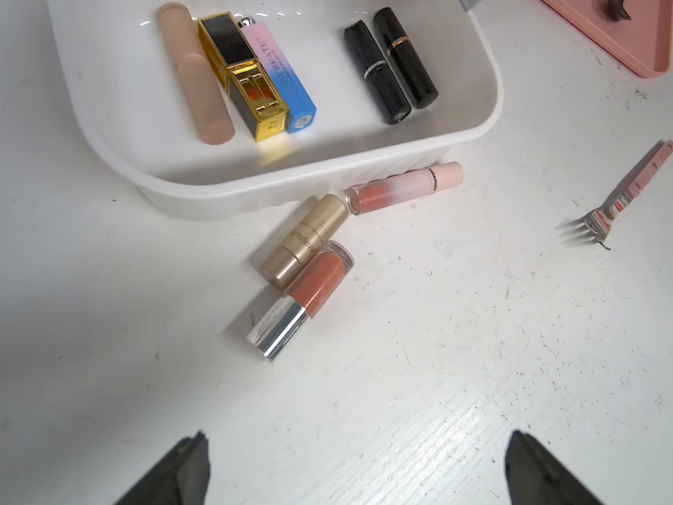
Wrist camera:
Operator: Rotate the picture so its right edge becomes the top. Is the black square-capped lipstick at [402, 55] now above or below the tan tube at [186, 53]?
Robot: Above.
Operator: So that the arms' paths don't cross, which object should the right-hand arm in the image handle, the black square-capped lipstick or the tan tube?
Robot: The black square-capped lipstick.
